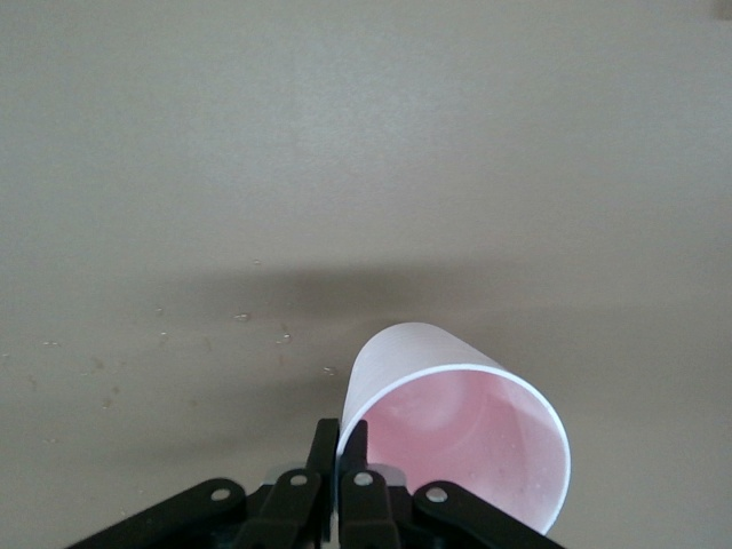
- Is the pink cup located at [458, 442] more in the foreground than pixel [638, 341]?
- Yes
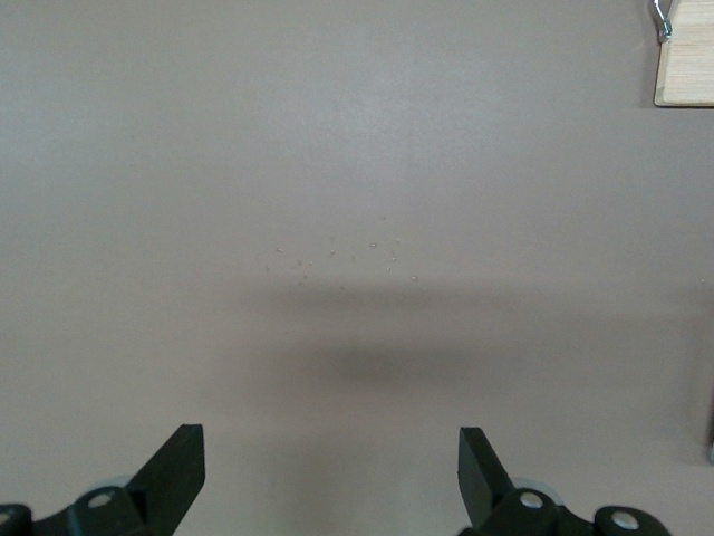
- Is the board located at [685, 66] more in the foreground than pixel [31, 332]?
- Yes
